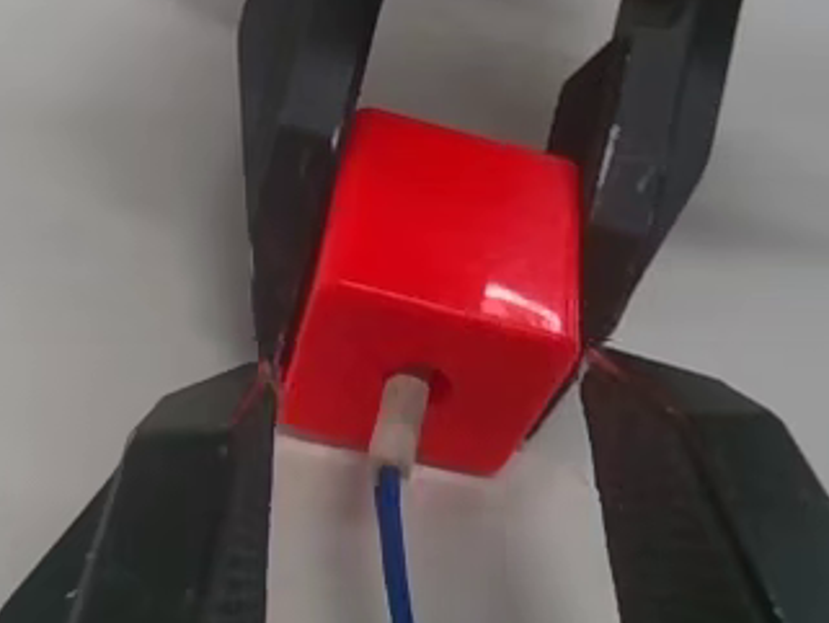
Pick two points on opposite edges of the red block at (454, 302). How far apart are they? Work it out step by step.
Actual span ≈ 2.8 cm
Endpoints: (316, 268), (579, 334)
Apparent span = √((579 − 316)² + (334 − 268)²) = 271 px
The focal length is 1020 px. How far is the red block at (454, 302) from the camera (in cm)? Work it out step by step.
Distance from the camera = focal length × actual span / apparent span = 1020 × 2.8 / 271 = 10.5 cm
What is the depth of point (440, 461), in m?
0.12
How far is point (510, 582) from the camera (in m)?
0.12
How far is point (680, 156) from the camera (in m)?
0.12
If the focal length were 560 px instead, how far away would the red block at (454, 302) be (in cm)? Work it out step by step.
Distance from the camera = focal length × actual span / apparent span = 560 × 2.8 / 271 = 5.8 cm
